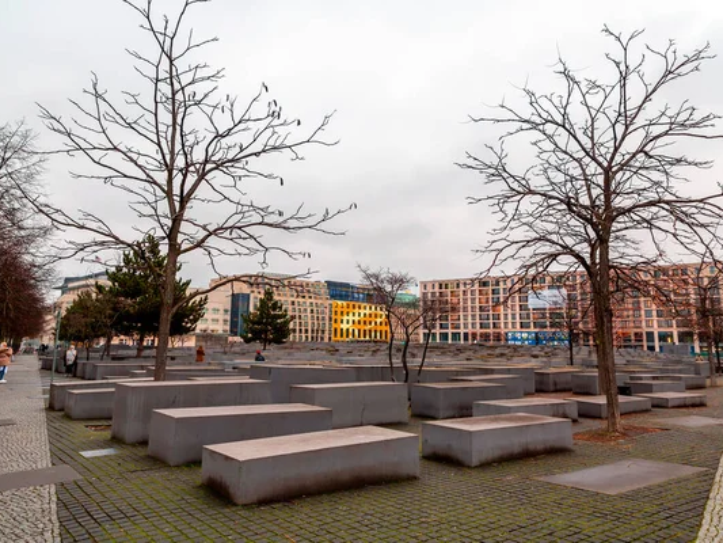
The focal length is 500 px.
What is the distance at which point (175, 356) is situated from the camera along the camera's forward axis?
120 ft

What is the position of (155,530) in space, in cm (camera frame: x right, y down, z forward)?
(-183, 230, 440)

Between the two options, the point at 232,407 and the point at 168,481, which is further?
the point at 232,407

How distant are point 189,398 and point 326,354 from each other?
35514 millimetres

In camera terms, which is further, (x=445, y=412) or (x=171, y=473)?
(x=445, y=412)

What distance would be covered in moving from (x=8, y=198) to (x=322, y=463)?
14336 millimetres

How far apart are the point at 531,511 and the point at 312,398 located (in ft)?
17.9

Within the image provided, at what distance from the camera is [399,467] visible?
6220 millimetres

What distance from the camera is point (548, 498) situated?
552cm

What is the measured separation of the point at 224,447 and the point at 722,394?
22.4 meters

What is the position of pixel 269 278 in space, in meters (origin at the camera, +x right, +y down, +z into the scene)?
(-2.06, 0.17, 11.05)

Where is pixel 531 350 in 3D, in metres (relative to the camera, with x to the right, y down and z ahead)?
(22.16, 10.39, 64.90)

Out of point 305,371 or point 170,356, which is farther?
point 170,356

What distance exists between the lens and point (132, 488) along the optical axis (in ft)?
18.8

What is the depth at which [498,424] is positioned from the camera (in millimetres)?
7805

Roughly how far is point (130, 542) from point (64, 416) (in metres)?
9.39

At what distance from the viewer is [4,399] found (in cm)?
1515

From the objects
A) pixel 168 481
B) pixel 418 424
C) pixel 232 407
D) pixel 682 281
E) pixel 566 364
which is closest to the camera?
pixel 168 481

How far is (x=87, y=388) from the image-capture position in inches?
492

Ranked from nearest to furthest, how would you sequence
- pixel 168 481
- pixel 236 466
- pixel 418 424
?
1. pixel 236 466
2. pixel 168 481
3. pixel 418 424

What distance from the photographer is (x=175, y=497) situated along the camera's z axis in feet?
17.6

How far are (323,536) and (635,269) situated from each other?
29.5 feet

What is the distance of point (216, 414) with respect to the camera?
713cm
